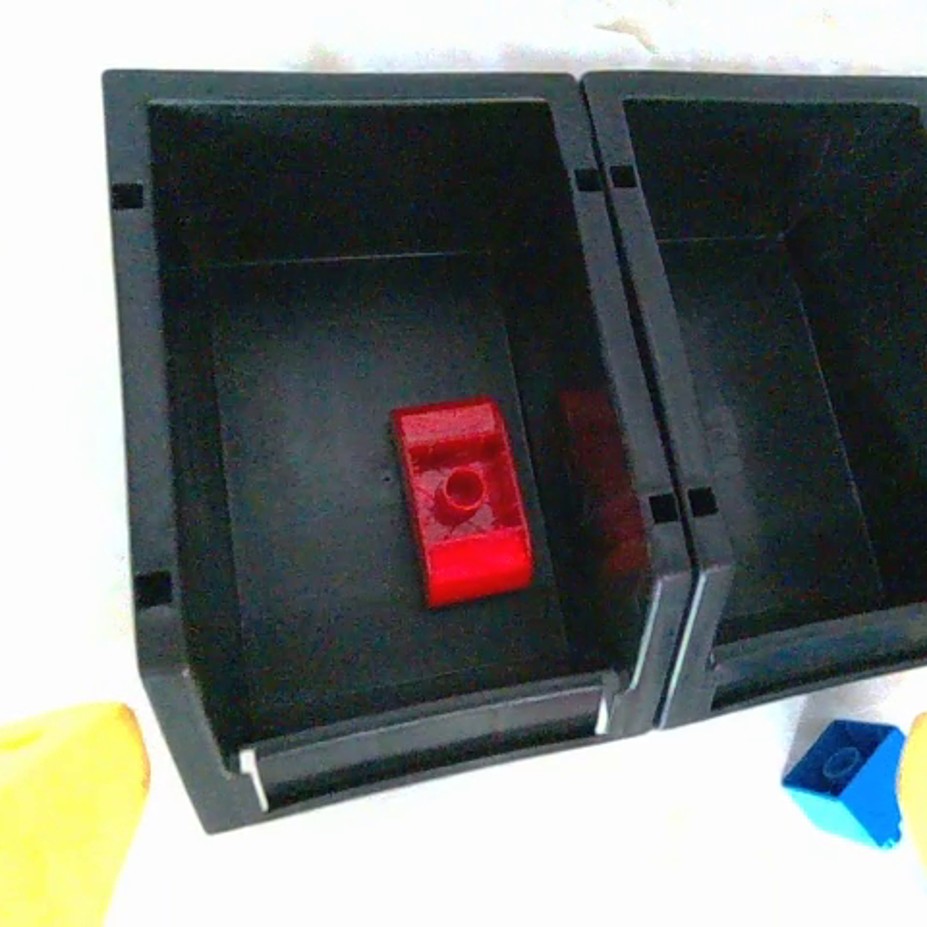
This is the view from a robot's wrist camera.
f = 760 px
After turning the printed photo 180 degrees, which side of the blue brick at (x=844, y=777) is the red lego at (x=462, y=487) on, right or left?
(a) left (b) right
(b)
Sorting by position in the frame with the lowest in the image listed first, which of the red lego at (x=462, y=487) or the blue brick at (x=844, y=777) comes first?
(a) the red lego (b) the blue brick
(b)
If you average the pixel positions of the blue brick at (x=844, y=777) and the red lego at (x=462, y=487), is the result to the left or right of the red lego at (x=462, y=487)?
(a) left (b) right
(b)
